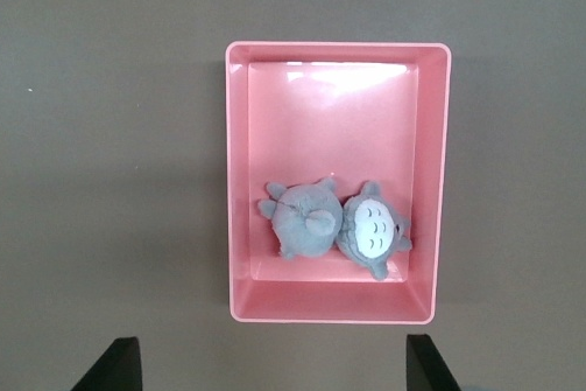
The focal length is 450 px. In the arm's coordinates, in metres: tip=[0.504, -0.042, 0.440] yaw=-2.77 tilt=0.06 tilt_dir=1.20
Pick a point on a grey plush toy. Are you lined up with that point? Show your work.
Grey plush toy: at (372, 235)
Going straight down, the gripper lands at: (305, 170)
Gap right in the picture ≈ 0.081 m
Gap up in the picture ≈ -0.068 m
Picture right, in the arm's axes = (cos(yaw), sin(yaw)) = (cos(-2.77), sin(-2.77)) = (-0.932, -0.363)
Picture up, in the arm's axes = (-sin(yaw), cos(yaw)) = (0.363, -0.932)
Move = gap right * picture right + gap up * picture up = 0.081 * (-0.932, -0.363) + (-0.068) * (0.363, -0.932) = (-0.100, 0.034) m
Goal = tip + move = (0.504, -0.042) + (-0.100, 0.034) = (0.404, -0.008) m
Length of the move = sqrt((-0.100)^2 + 0.034^2) = 0.106 m
Lined up (within 0.02 m)? 0.106 >= 0.02, so no
